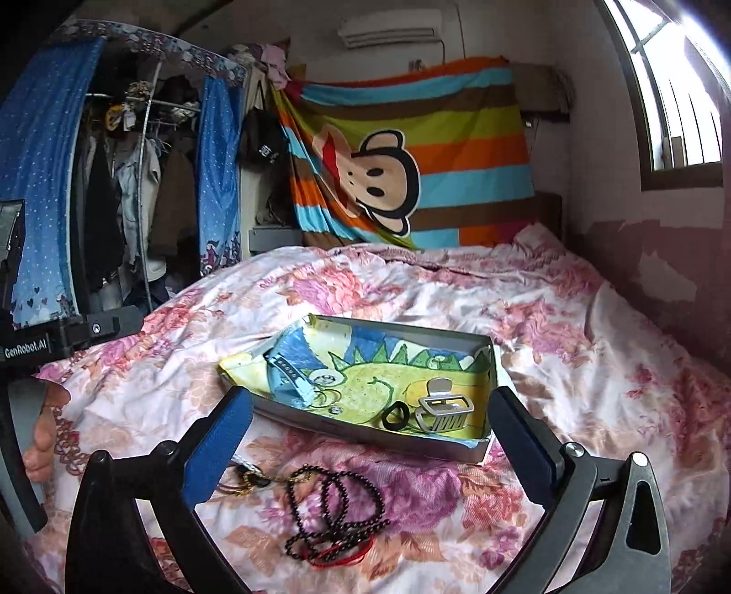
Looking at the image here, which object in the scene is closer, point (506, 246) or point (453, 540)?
point (453, 540)

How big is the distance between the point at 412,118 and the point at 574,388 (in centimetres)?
165.7

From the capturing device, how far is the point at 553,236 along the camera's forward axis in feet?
4.173

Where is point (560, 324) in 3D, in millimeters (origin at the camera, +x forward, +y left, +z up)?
(628, -522, -42)

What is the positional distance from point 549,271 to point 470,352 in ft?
3.164

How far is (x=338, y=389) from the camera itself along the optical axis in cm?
37.8

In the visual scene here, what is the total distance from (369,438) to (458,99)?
1877 mm

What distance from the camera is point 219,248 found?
1226 millimetres

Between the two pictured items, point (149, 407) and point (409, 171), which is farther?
point (409, 171)

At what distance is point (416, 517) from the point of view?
19.1 centimetres

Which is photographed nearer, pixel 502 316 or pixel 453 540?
pixel 453 540

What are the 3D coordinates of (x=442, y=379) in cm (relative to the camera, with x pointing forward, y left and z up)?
(30.9, -8.7, -8.2)

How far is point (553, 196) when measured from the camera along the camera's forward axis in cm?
141.7

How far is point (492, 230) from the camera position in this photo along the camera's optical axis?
149.6 centimetres

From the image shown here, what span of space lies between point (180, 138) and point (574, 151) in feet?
7.419

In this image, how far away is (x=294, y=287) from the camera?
2.097ft

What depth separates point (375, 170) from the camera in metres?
1.567

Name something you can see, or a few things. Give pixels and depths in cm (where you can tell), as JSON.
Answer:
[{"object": "blue watch", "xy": [288, 382]}, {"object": "shallow grey tray", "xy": [366, 432], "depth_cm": 26.6}, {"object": "clothes rack", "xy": [142, 169]}, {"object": "yellow bead", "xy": [249, 478], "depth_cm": 23.8}, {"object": "black bead necklace", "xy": [336, 512]}, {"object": "black hair tie", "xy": [395, 417]}]
